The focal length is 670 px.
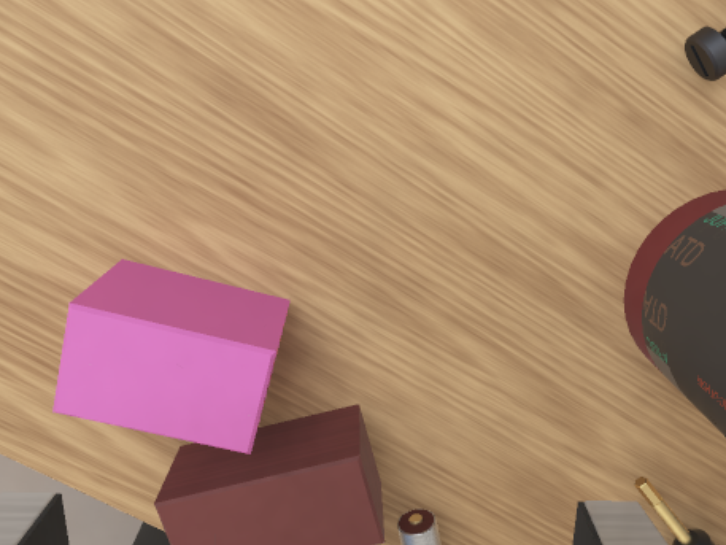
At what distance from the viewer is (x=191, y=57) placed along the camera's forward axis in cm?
19.9

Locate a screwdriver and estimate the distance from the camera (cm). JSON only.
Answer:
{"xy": [683, 539], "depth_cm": 24.0}

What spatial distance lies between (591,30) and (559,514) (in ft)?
0.559

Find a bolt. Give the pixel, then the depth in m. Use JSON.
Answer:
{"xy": [720, 46], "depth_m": 0.185}

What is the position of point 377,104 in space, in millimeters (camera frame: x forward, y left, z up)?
(204, -4, 51)

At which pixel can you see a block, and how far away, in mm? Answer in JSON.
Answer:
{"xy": [277, 493], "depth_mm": 204}

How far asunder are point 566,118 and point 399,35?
57 millimetres

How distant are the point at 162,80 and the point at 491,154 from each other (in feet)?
0.335

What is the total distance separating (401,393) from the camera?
0.232 meters

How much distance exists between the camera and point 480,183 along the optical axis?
8.31 inches

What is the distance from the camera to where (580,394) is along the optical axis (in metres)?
0.234

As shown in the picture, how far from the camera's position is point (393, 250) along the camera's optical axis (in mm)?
217

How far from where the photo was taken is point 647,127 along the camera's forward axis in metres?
0.206

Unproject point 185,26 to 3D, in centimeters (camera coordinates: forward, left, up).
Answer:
(19.7, 5.2, 7.2)

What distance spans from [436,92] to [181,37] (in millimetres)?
77

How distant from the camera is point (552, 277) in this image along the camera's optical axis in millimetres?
221

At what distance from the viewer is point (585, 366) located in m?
0.230
